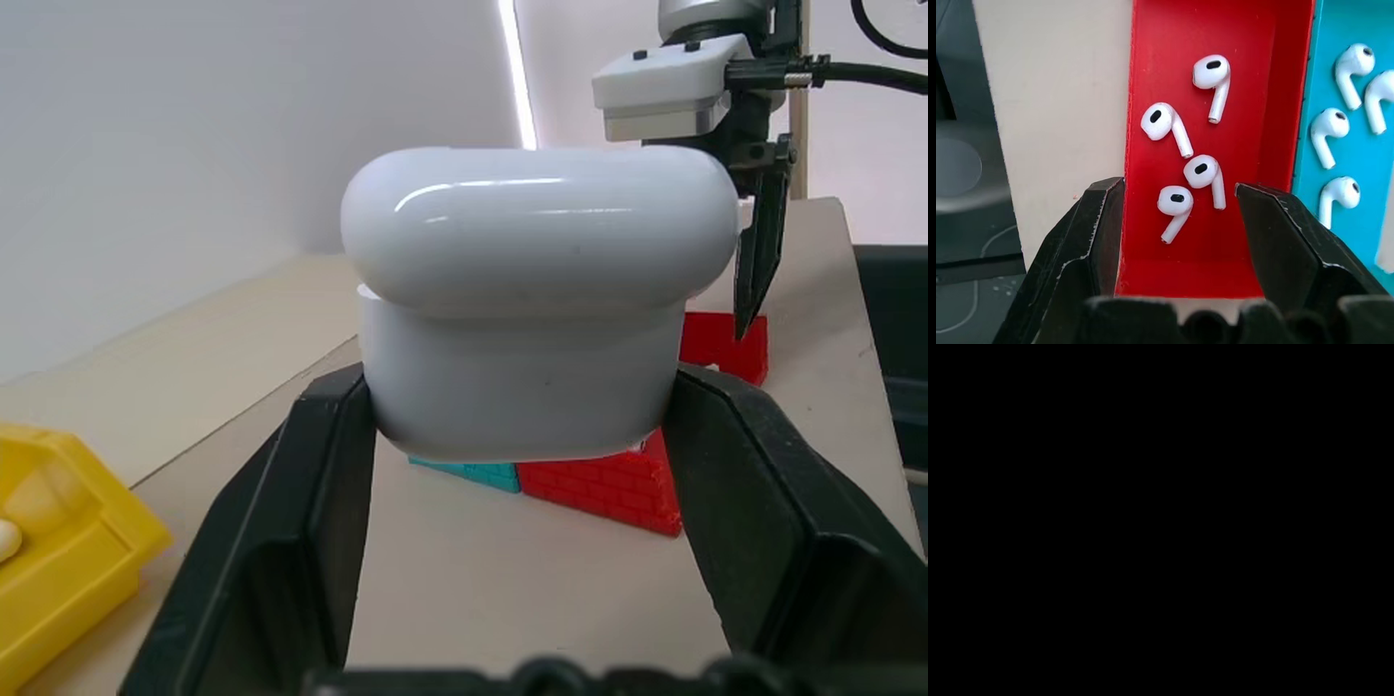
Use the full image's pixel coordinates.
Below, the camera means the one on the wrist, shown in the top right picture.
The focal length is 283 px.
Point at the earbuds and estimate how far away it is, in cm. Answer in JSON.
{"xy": [1201, 173], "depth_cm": 13.8}
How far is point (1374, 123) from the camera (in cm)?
14.7
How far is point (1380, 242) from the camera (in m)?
0.161
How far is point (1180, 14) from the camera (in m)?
0.137
